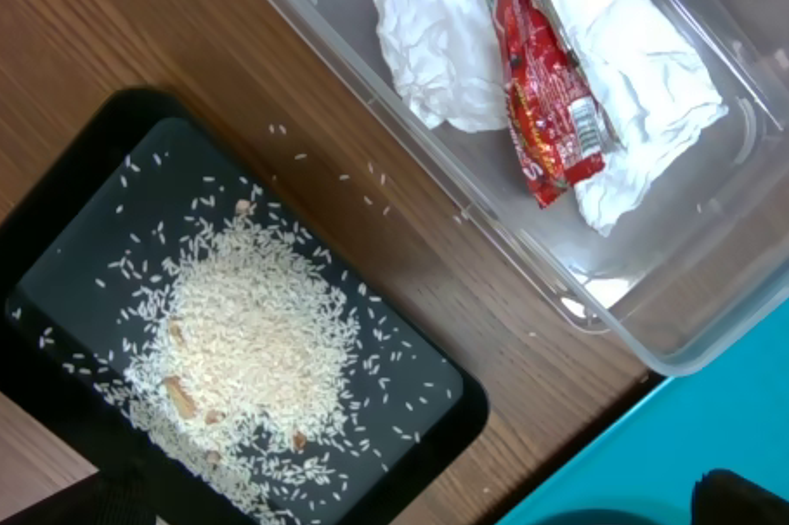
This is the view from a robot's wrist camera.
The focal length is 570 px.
What translation of the gripper, in its own frame, lands the fingertips on the crumpled napkin at x=443, y=49? Give it in millimeters. Number only. Count right and down and forward as positive. -> (9, -57, 265)
What translation of the gripper, in its own frame, lands the fingertips on the red wrapper at x=545, y=99? Give it in millimeters. Number only. Count right and down and forward as positive. -> (66, -31, 256)
